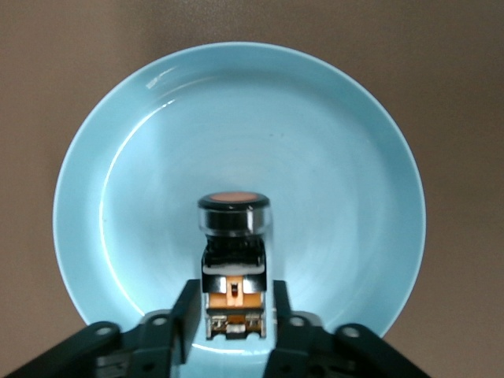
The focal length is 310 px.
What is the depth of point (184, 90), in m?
0.151
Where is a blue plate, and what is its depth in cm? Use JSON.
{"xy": [256, 117], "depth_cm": 15.5}
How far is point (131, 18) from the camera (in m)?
0.152
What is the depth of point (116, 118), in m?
0.148
